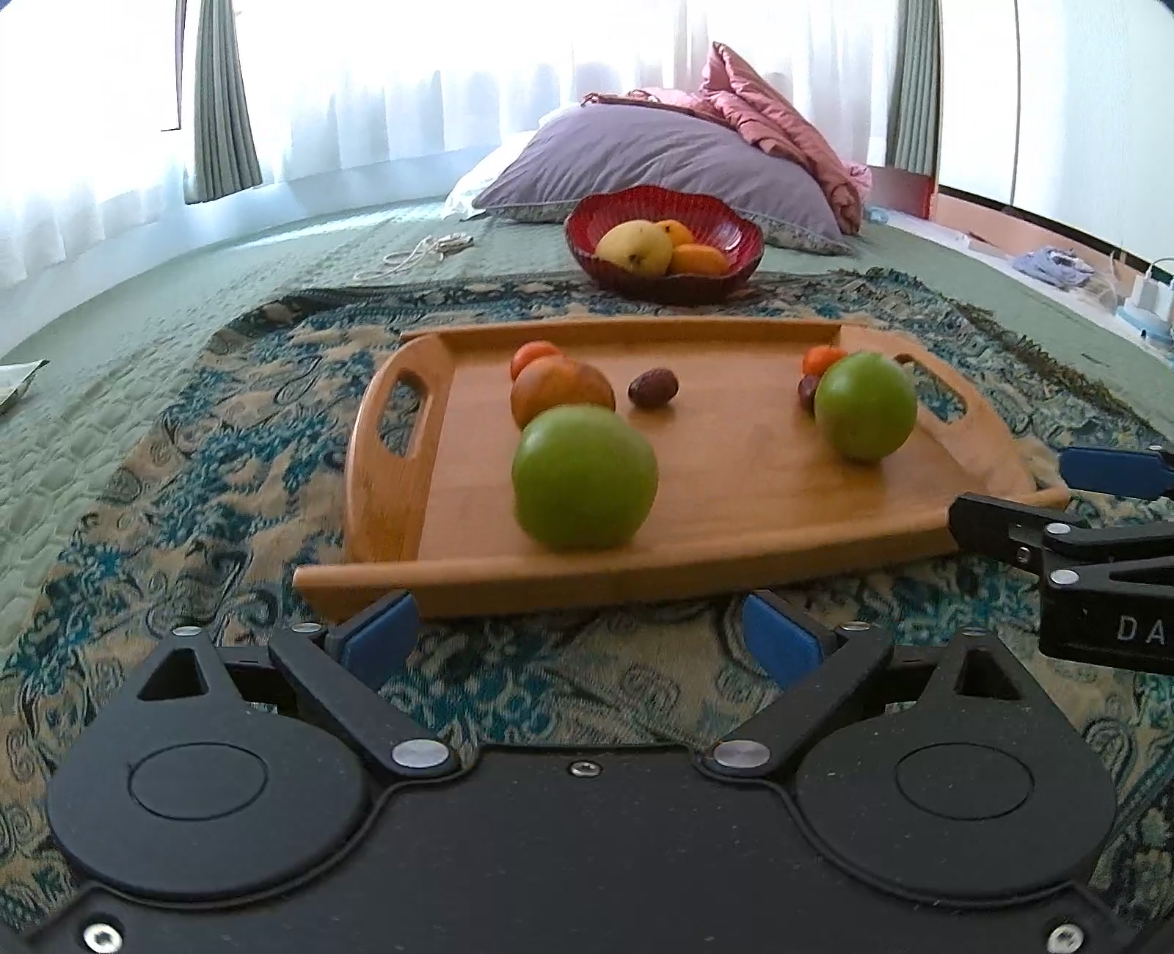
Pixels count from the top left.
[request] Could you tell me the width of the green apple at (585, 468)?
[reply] 5.4 centimetres.
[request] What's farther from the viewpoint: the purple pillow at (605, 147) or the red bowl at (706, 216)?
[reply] The purple pillow.
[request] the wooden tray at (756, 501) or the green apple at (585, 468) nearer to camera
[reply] The green apple.
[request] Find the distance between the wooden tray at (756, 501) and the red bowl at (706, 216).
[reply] 47.2 centimetres.
